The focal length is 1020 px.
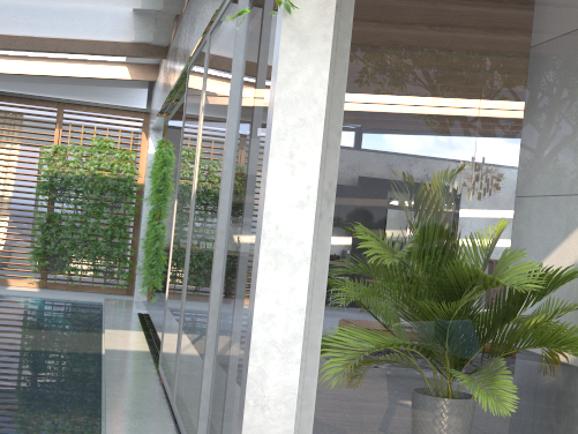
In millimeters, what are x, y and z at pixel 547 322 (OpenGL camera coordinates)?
(1096, -448, -4284)

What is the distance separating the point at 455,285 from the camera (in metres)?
4.21

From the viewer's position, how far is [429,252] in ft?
13.8

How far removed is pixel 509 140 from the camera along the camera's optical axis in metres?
4.25

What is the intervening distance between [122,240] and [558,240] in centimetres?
1336

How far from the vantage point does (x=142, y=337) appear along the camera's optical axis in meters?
11.5

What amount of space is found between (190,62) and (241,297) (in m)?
4.24

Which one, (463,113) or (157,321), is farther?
(157,321)

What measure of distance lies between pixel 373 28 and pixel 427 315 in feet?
3.92

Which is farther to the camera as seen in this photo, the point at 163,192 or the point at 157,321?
the point at 163,192

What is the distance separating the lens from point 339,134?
4.08m

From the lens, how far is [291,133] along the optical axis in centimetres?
403

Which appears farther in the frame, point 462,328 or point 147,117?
point 147,117

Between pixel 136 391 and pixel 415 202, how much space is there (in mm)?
4354

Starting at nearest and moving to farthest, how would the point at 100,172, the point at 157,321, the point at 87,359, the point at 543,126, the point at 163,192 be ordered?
1. the point at 543,126
2. the point at 87,359
3. the point at 157,321
4. the point at 163,192
5. the point at 100,172

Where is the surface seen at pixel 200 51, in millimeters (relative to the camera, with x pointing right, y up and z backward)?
(-691, 1293, -8071)

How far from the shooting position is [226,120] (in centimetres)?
566

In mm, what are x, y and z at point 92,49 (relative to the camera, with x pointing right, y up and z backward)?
(-2532, 2171, -13436)

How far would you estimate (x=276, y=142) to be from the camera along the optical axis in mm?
4020

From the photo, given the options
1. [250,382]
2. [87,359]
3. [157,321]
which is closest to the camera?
[250,382]

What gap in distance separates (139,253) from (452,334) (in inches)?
495

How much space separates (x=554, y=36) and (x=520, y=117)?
0.37 meters

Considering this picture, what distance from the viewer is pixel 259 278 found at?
13.2ft
